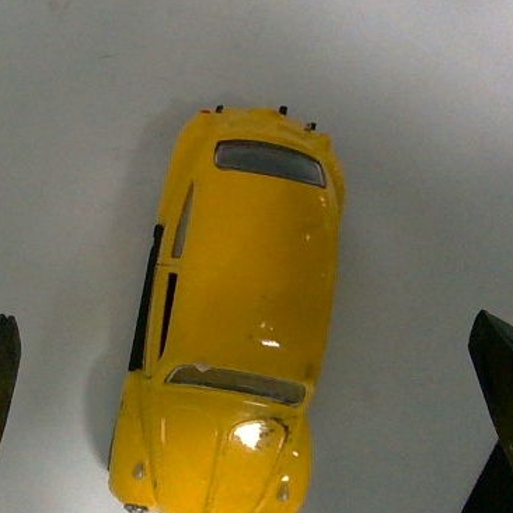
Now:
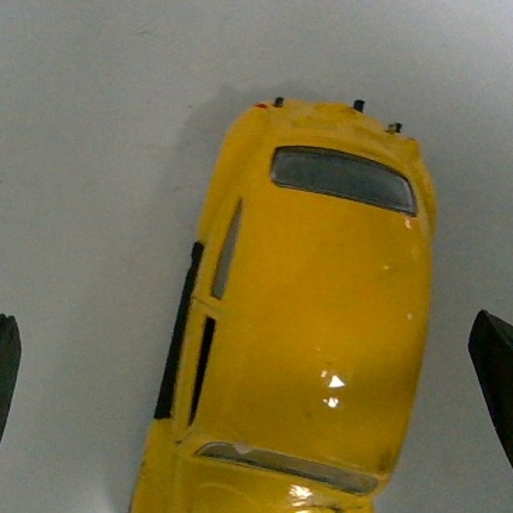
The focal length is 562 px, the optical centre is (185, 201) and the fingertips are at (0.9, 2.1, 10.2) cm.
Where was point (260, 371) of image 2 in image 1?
[213, 308]
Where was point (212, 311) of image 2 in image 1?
[173, 268]
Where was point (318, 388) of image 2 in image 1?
[257, 318]
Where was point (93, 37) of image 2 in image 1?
[64, 60]
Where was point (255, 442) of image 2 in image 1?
[212, 361]
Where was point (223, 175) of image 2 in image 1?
[177, 168]
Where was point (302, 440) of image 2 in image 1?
[247, 358]
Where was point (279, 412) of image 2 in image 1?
[229, 337]
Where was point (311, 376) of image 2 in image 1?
[252, 309]
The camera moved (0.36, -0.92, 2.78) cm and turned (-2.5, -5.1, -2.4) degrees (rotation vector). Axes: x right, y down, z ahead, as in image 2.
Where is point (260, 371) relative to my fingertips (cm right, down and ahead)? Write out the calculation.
In image 1: (213, 308)
Lens distortion: small
Corrected for the turn = (213, 308) rotated by (2.5, 5.1, 2.4) degrees = (259, 286)
Shift in y = 286 − 371 = -85 px
Pixels from centre = 286 − 201 = 85 px
Depth = (focal length × move down − pixels from centre × move ahead) / shift = (562 × (-0.92) − 85 × 2.78) / (-85) = (-517.04 − 236.3) / (-85) = -753.34 / (-85) = 8.9 cm
Right of the camera = (x − centre x) × depth / focal length = (260 − 185) × 8.9 / 562 = 1.2 cm
Down from the camera = (y − centre y) × depth / focal length = (371 − 201) × 8.9 / 562 = 2.7 cm
From the fingertips = (right, down, depth) − fingertips = (1.2, 2.7, 8.9) − (0.9, 2.1, 10.2) = (0.3, 0.6, -1.3) cm
Between the fingers? yes
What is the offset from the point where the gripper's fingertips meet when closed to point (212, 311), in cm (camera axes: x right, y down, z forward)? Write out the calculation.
In image 1: (173, 268)
Lens distortion: small
Corrected for the turn = (173, 268) rotated by (2.5, 5.1, 2.4) degrees = (221, 244)
Shift in y = 244 − 311 = -67 px
Pixels from centre = 244 − 201 = 43 px
Depth = (focal length × move down − pixels from centre × move ahead) / shift = (562 × (-0.92) − 43 × 2.78) / (-67) = (-517.04 − 119.54) / (-67) = -636.58 / (-67) = 9.5 cm
Right of the camera = (x − centre x) × depth / focal length = (212 − 185) × 9.5 / 562 = 0.5 cm
Down from the camera = (y − centre y) × depth / focal length = (311 − 201) × 9.5 / 562 = 1.9 cm
From the fingertips = (right, down, depth) − fingertips = (0.5, 1.9, 9.5) − (0.9, 2.1, 10.2) = (-0.4, -0.2, -0.7) cm
Between the fingers? yes
